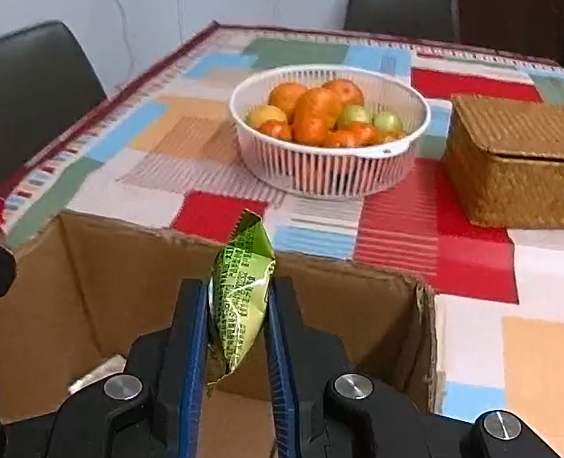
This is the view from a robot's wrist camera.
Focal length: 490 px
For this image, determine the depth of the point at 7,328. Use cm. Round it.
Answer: 26
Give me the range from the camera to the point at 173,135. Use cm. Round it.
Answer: 68
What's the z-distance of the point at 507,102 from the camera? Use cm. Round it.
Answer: 58
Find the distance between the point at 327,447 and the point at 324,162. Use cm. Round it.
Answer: 47
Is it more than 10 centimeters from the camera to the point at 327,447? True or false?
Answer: false
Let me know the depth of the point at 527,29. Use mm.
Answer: 2075
